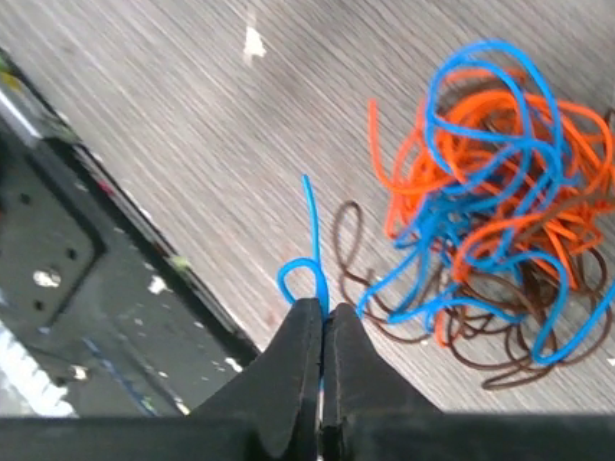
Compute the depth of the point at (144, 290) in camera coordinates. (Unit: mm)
Approximately 312 mm
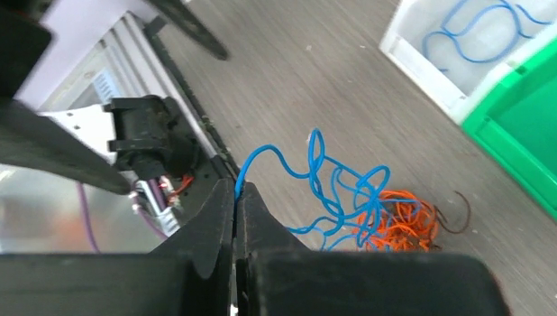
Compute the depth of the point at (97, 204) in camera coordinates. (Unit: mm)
Approximately 606 mm
